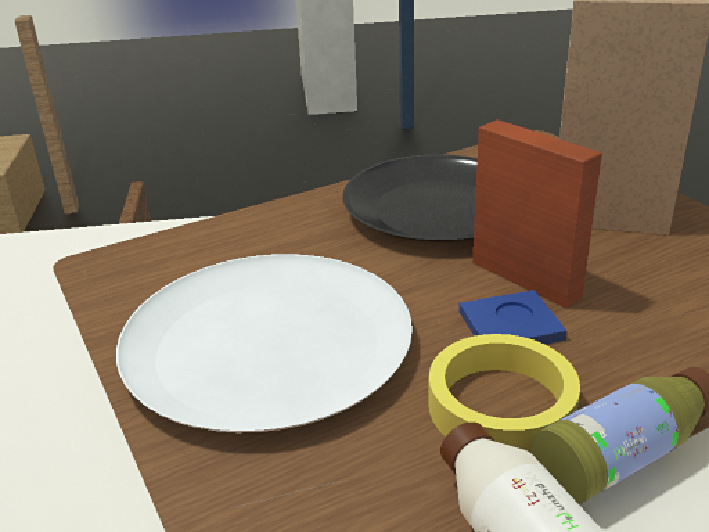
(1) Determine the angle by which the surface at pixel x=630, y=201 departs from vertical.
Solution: About 0°.
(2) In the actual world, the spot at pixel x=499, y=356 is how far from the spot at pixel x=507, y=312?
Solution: About 64 millimeters.
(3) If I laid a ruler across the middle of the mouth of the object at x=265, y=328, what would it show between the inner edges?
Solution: About 212 millimeters.
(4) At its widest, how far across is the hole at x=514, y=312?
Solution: About 28 millimeters.
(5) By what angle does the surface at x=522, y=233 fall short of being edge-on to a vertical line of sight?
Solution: About 0°.
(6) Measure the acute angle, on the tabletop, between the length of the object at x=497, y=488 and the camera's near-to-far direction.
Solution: About 24°.
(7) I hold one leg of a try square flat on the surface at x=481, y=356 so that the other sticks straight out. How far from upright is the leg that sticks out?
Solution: About 90°.
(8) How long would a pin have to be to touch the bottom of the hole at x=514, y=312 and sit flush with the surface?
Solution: About 3 millimeters.
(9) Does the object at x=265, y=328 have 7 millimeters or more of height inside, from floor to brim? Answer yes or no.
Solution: Yes.
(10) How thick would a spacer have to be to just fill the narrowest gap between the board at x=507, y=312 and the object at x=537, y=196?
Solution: About 7 millimeters.
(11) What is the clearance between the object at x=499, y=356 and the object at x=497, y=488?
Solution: About 7 millimeters.
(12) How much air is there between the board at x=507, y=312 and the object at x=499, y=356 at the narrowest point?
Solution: About 7 millimeters.
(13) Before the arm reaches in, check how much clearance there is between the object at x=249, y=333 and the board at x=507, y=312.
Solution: About 45 millimeters.
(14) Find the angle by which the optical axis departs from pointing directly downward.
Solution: About 59°.
